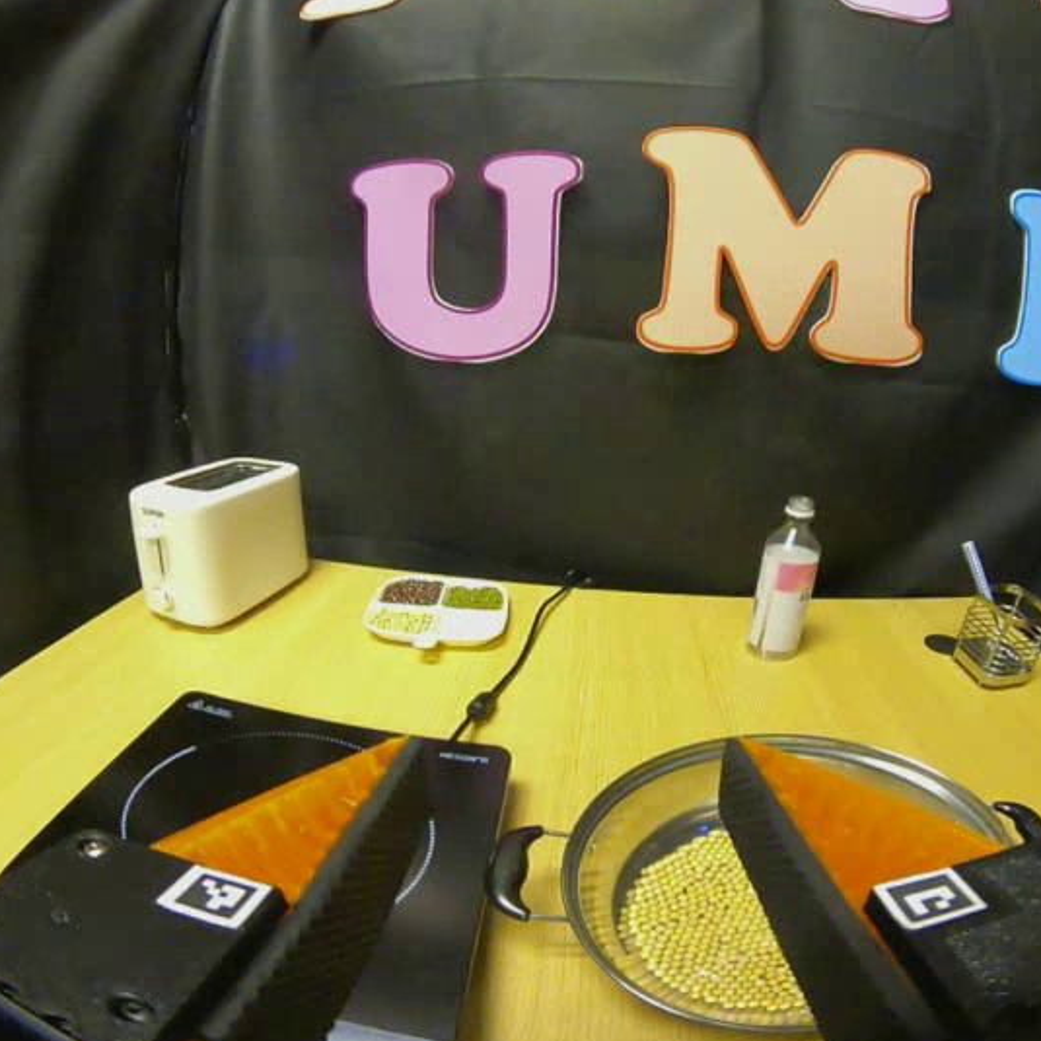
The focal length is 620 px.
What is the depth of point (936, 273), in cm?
65.9
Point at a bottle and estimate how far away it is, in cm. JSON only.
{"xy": [790, 553], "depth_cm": 61.1}
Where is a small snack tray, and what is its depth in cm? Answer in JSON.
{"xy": [436, 611], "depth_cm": 66.5}
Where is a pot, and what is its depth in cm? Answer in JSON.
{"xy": [652, 810], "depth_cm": 32.5}
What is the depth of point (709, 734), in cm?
48.6
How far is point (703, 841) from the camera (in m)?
0.320
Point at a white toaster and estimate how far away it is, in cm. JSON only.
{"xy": [213, 514], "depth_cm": 54.7}
